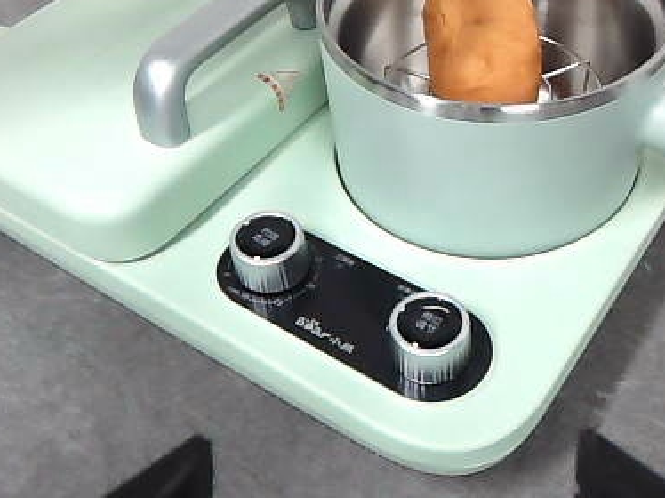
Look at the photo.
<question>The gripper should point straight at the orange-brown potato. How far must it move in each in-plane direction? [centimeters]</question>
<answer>right by 3.7 cm, then up by 4.1 cm</answer>
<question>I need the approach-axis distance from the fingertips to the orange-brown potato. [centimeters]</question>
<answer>approx. 25.0 cm</answer>
